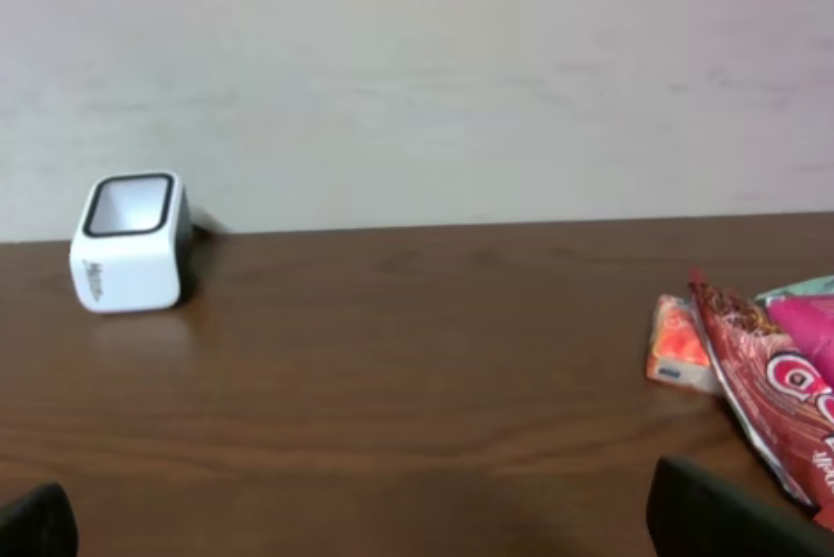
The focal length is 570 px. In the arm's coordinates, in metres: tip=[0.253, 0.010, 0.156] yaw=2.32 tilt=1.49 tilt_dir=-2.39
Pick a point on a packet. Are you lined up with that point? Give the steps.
Packet: at (798, 424)
Spot straight below the gripper: below the picture
Error right in the picture ≈ 0.230 m
Error up in the picture ≈ 0.166 m
Picture right, in the arm's axes = (cos(yaw), sin(yaw)) = (cos(2.32), sin(2.32)) = (-0.681, 0.732)
Picture up, in the arm's axes = (-sin(yaw), cos(yaw)) = (-0.732, -0.681)
Move = error right × picture right + error up × picture up = 0.230 × (-0.681, 0.732) + 0.166 × (-0.732, -0.681) = (-0.278, 0.055) m
New position = tip + move = (0.253, 0.010) + (-0.278, 0.055) = (-0.025, 0.065) m
Length of the move = √((-0.278)² + 0.055²) = 0.283 m
Lined up (within 0.02 m)? 0.283 ≥ 0.02, so no
